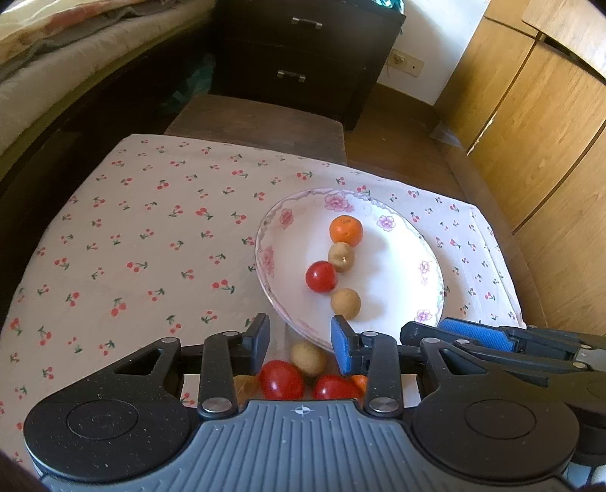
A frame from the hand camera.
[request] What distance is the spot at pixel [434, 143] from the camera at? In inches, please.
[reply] roughly 44.3 inches
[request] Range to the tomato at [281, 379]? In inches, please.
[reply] roughly 7.1 inches
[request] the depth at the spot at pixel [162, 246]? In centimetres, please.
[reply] roughly 23.8 centimetres
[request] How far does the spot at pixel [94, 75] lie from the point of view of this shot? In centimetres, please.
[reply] roughly 25.1 centimetres
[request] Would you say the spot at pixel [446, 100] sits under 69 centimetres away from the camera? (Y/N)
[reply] N
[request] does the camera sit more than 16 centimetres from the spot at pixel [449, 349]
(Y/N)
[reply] N
